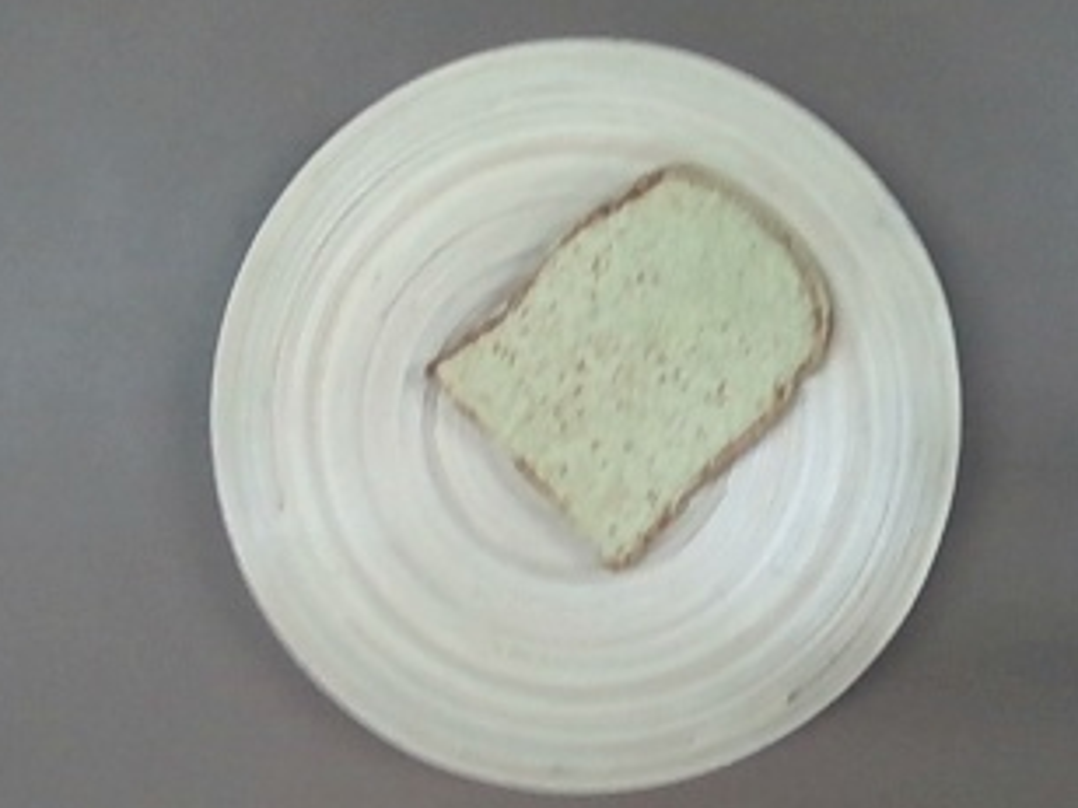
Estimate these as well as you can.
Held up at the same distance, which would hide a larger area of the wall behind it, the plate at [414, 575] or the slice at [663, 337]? The plate.
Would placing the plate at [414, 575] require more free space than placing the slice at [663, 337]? Yes.
